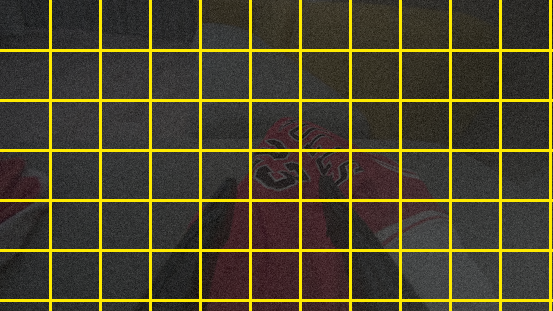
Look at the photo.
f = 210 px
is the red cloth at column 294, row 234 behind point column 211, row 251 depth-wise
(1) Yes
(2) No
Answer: 1
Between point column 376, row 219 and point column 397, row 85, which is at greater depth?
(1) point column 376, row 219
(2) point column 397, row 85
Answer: 2
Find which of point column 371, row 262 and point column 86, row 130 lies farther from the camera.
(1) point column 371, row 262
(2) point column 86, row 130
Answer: 2
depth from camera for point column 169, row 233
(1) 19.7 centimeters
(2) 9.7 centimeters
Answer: 1
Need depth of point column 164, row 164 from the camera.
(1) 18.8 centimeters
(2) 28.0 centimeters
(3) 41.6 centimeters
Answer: 2
